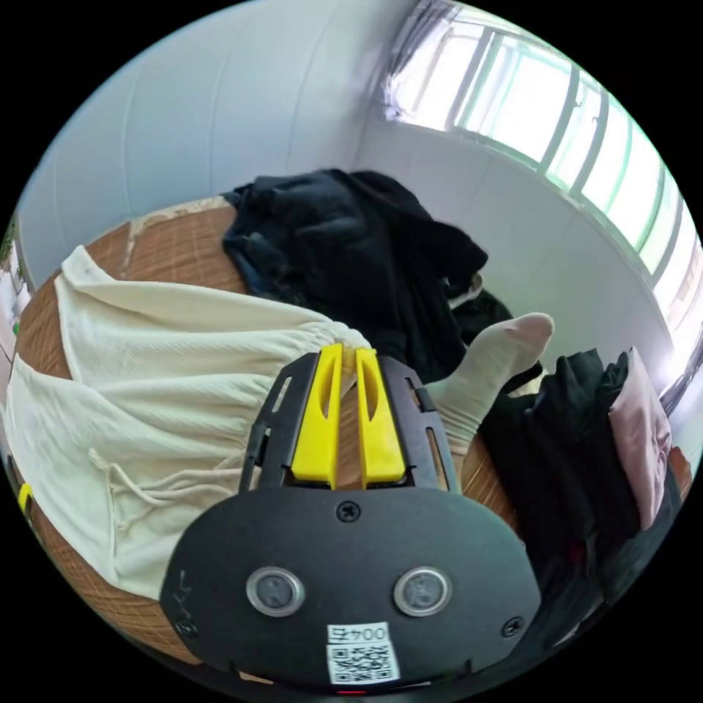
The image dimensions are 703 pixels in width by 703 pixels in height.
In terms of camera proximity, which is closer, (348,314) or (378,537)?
(378,537)

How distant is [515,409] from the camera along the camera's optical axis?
11.16 inches

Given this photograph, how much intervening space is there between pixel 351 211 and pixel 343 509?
40.3cm

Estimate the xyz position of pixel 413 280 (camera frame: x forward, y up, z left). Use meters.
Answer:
(0.332, 0.134, -0.103)

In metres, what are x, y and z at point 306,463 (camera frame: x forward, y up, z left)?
(0.063, -0.036, 0.016)

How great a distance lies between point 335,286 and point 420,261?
155mm

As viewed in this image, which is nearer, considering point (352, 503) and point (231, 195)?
point (352, 503)

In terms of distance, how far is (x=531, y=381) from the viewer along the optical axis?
408mm

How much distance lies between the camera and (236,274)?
0.359m

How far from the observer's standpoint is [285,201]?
1.126ft

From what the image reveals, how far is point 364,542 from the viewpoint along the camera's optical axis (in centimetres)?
3.8

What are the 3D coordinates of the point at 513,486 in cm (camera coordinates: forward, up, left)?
(25.2, -22.7, -28.2)

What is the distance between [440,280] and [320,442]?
355 millimetres

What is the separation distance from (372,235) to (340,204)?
93mm

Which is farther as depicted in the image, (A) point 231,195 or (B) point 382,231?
(A) point 231,195

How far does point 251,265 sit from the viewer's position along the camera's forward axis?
0.353 m

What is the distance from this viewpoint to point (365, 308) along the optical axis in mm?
313

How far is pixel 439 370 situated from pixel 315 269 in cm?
26.8

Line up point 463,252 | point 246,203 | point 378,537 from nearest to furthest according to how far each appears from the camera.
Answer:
point 378,537 < point 463,252 < point 246,203

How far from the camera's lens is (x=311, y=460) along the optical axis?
6.4 cm

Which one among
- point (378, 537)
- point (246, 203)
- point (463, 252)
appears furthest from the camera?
point (246, 203)

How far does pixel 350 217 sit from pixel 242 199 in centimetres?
45.1

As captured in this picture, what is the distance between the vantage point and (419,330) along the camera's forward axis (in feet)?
1.098
